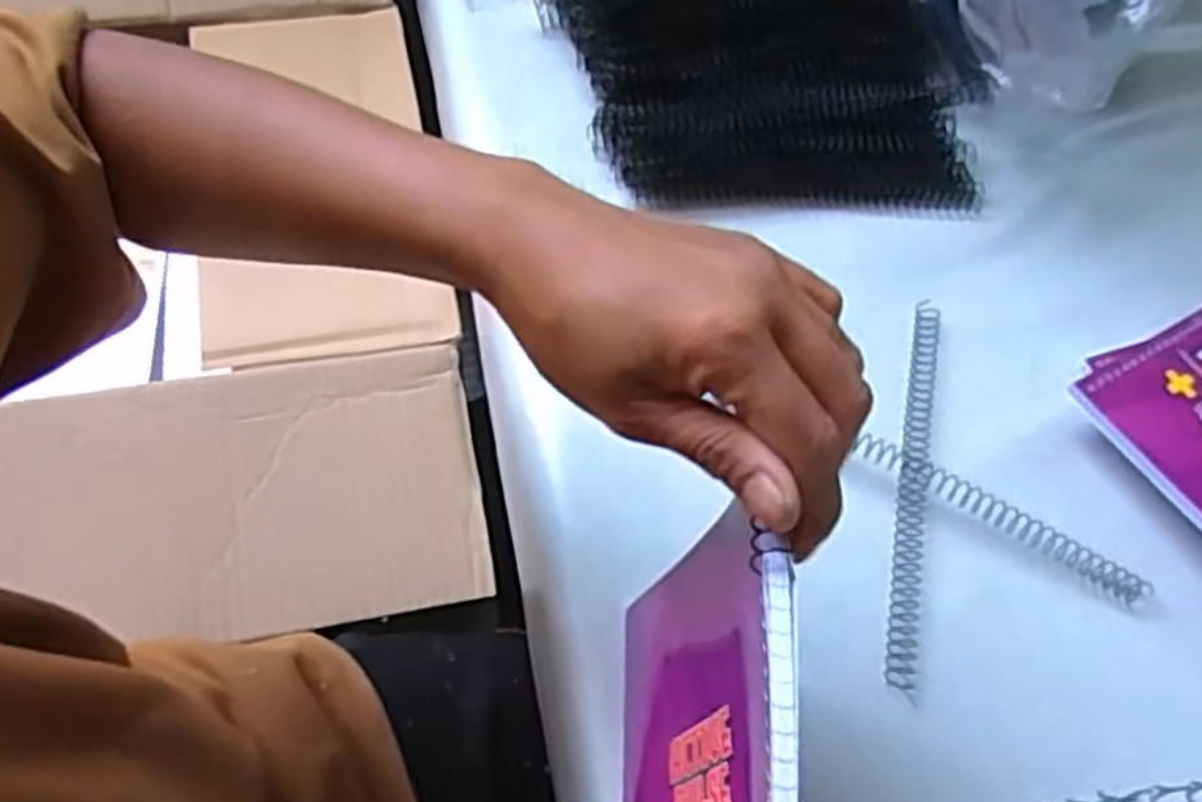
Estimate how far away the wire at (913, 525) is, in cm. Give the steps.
Endpoints: (923, 303), (901, 693)
True size ~ 18.5 cm
Apparent size = sqrt((923 - 901)**2 + (693 - 303)**2) = 391 px
Focal length ~ 910 px
Depth = focal length * true size / apparent size = 910 * 18.5 / 391 = 43.1 cm
